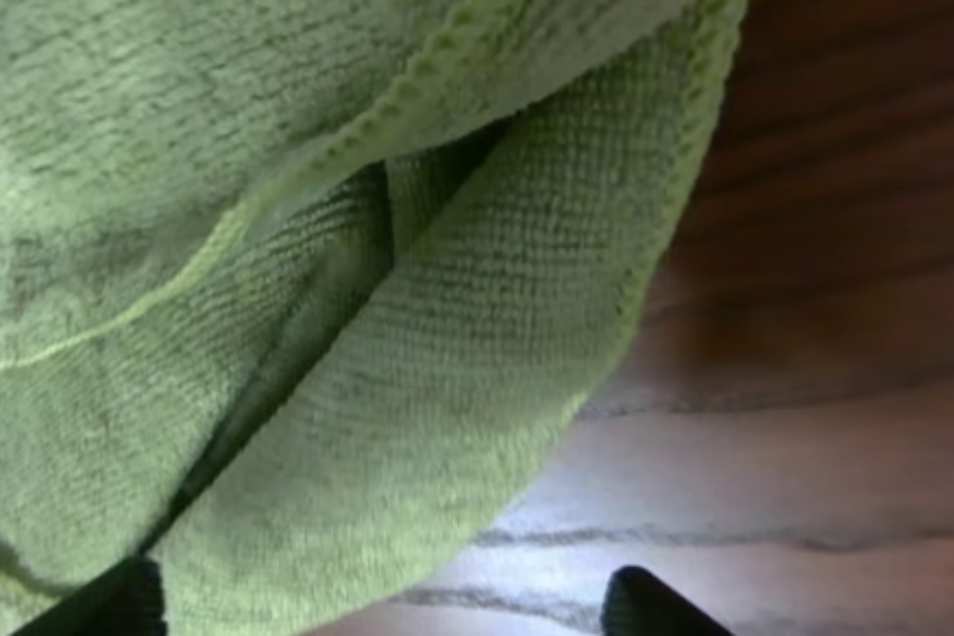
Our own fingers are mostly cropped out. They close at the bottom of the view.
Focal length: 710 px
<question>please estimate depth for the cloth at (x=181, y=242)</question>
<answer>12.6 centimeters</answer>
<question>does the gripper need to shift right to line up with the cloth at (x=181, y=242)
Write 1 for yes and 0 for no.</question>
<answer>0</answer>
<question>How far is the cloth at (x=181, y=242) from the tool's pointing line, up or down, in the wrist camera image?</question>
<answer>up by 3.8 centimeters</answer>
